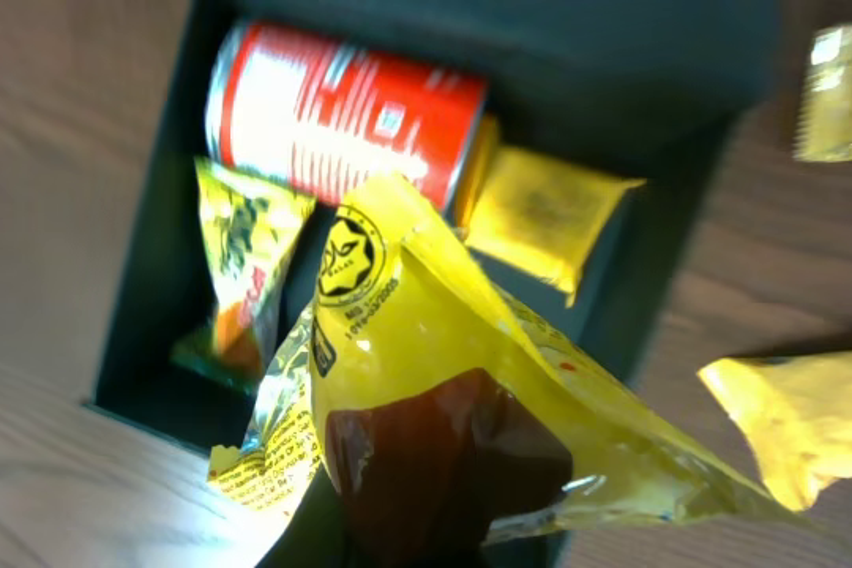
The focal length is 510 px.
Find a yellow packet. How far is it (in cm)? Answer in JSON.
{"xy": [549, 199], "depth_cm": 21.8}
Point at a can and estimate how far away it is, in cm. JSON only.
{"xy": [332, 112], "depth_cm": 18.9}
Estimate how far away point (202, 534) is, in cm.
29.7
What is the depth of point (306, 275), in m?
0.27
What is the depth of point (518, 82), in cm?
19.1
